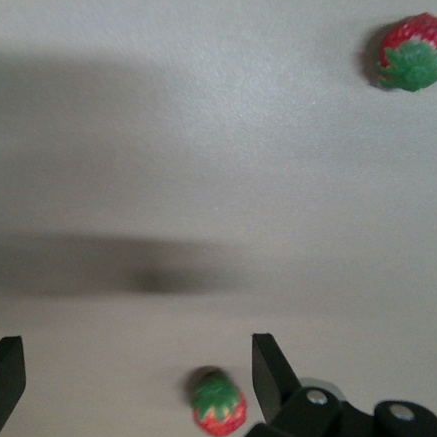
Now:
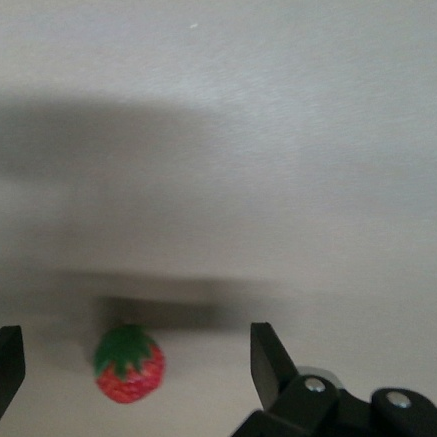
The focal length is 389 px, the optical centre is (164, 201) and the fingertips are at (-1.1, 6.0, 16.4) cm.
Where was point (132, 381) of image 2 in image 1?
[227, 422]
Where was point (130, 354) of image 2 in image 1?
[227, 401]
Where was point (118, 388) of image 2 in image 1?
[217, 428]
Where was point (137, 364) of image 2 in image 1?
[232, 410]
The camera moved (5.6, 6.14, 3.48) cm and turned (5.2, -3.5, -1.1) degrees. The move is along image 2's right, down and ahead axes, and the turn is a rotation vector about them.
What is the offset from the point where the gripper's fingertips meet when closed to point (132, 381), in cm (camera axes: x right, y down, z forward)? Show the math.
In image 1: (227, 422)
Lens distortion: small
Corrected for the turn = (227, 422) rotated by (-5.2, 3.5, 1.1) degrees = (251, 476)
Disparity in x = 251 − 132 = 119 px
Pixels from centre = 251 − 164 = 87 px
Depth = (focal length × move right − pixels from centre × move ahead) / disparity = (389 × 5.6 − 87 × 3.48) / 119 = (2178.4 − 302.76) / 119 = 1875.64 / 119 = 15.8 cm
Right of the camera = (x − centre x) × depth / focal length = (132 − 164) × 15.8 / 389 = -1.3 cm
Down from the camera = (y − centre y) × depth / focal length = (381 − 201) × 15.8 / 389 = 7.3 cm
From the fingertips = (right, down, depth) − fingertips = (-1.3, 7.3, 15.8) − (-1.1, 6.0, 16.4) = (-0.2, 1.3, -0.6) cm
Between the fingers? maybe
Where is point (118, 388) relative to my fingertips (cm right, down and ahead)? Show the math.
In image 1: (217, 428)
Lens distortion: small
Corrected for the turn = (217, 428) rotated by (-5.2, 3.5, 1.1) degrees = (240, 482)
Disparity in x = 240 − 118 = 122 px
Pixels from centre = 240 − 164 = 76 px
Depth = (focal length × move right − pixels from centre × move ahead) / disparity = (389 × 5.6 − 76 × 3.48) / 122 = (2178.4 − 264.48) / 122 = 1913.92 / 122 = 15.7 cm
Right of the camera = (x − centre x) × depth / focal length = (118 − 164) × 15.7 / 389 = -1.9 cm
Down from the camera = (y − centre y) × depth / focal length = (388 − 201) × 15.7 / 389 = 7.5 cm
From the fingertips = (right, down, depth) − fingertips = (-1.9, 7.5, 15.7) − (-1.1, 6.0, 16.4) = (-0.8, 1.5, -0.7) cm
Between the fingers? maybe
